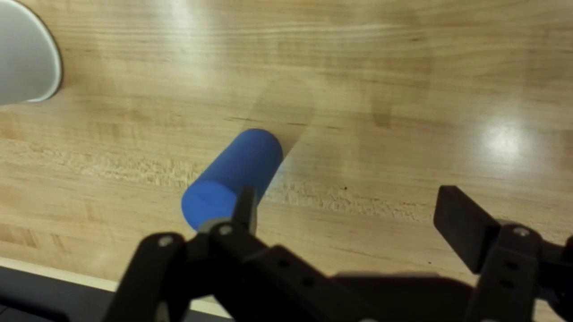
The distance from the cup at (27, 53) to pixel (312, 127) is 7.9 inches.
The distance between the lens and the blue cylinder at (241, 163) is 7.3 inches.
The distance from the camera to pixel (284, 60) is 8.1 inches.
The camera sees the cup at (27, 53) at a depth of 8.8 inches.
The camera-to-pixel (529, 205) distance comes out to 8.1 inches.
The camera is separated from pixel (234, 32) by 8.1 inches.
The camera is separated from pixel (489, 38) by 7.0 inches.
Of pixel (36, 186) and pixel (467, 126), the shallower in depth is pixel (467, 126).
